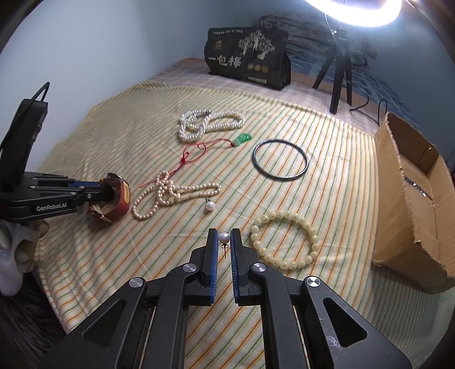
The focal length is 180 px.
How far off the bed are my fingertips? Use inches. 1.0
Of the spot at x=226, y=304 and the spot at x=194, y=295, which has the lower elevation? spot at x=226, y=304
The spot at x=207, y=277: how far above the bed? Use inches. 2.7
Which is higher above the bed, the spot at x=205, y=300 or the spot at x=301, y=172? spot at x=205, y=300
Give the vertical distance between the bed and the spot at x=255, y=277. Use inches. 2.6
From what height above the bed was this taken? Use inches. 5.9
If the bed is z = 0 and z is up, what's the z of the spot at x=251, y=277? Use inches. 2.5
